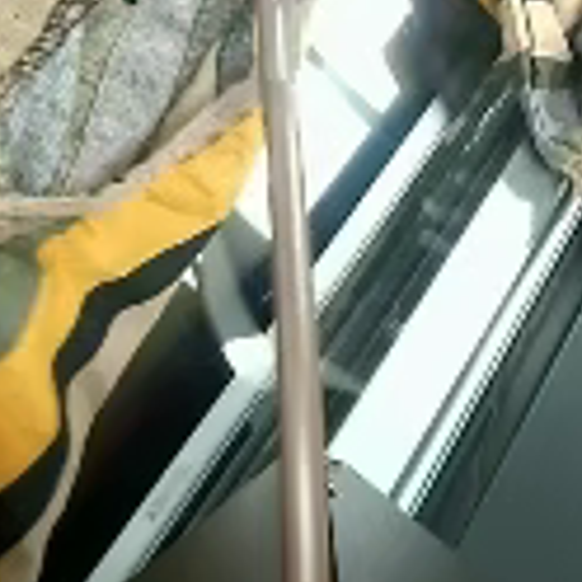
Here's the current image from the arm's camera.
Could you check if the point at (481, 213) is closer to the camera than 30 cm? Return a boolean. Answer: false
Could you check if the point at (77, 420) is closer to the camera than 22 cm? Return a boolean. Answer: false
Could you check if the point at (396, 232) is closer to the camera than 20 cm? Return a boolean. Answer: false
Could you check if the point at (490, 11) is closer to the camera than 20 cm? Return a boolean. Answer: false
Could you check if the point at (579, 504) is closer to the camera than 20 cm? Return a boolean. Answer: false
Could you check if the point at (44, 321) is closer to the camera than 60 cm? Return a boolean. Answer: true
